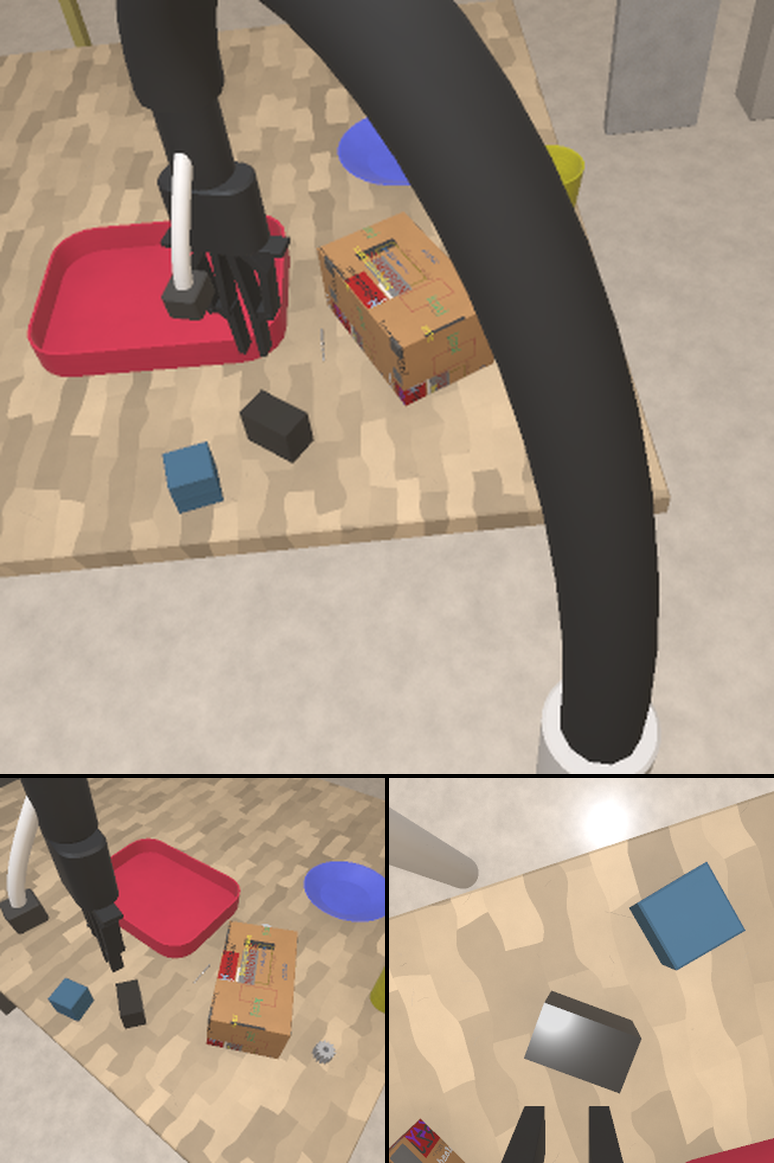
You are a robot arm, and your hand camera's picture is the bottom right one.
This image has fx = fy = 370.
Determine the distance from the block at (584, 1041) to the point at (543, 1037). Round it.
0.02 m
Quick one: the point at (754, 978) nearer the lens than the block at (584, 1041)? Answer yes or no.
no
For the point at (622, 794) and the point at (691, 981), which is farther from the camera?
the point at (622, 794)
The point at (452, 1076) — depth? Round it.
0.26 m
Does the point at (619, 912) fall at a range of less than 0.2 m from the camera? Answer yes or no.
no
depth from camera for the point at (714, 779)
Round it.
0.99 m
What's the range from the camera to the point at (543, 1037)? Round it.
0.21 m
